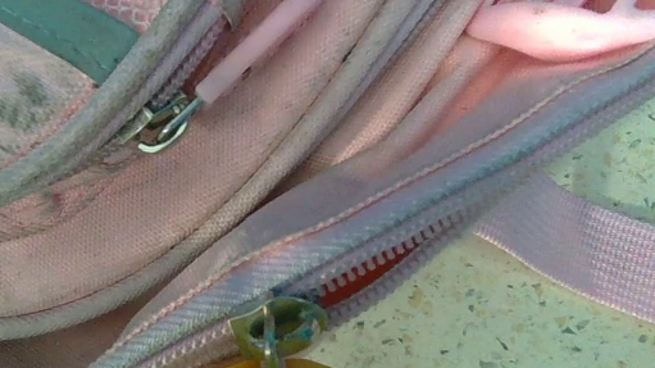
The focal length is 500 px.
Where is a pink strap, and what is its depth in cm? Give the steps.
Pixel: (615, 259)
Opposite edges: (572, 289), (606, 209)
Apparent span = sqrt((606 - 572)**2 + (289 - 209)**2) = 87 px
Real span ~ 2.3 cm
Distance from the camera = focal length * real span / apparent span = 500 * 2.3 / 87 = 13.2 cm
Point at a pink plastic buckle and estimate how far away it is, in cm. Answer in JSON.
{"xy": [535, 16], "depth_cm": 10.1}
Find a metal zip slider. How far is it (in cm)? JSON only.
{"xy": [278, 330], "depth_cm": 8.4}
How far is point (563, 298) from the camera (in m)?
0.134
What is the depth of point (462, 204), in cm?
9.1
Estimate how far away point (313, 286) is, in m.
0.085
